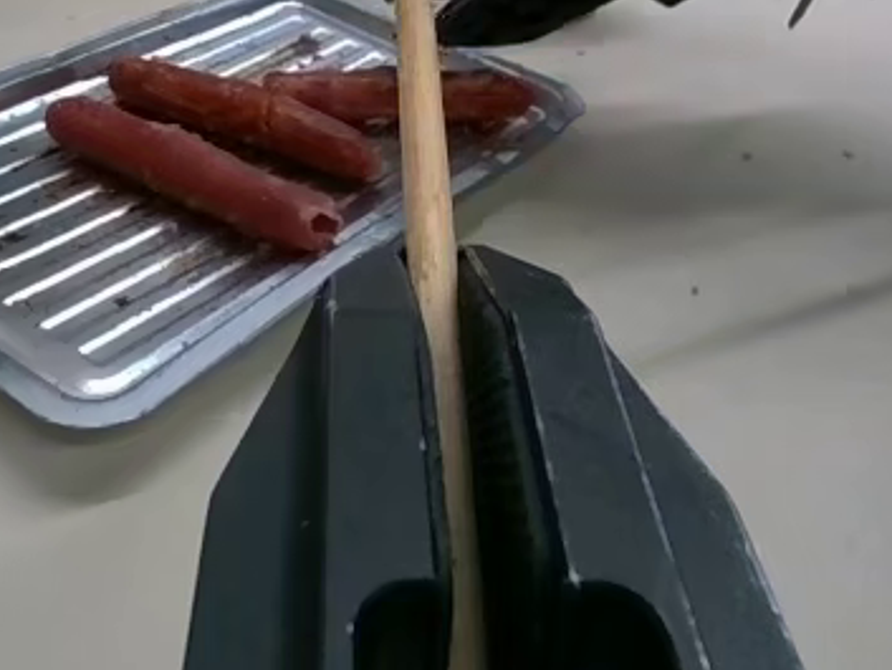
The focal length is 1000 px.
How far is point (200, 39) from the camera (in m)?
0.351
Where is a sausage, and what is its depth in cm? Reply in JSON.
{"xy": [168, 160], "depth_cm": 25.7}
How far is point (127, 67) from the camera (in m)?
0.296
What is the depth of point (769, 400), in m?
0.227
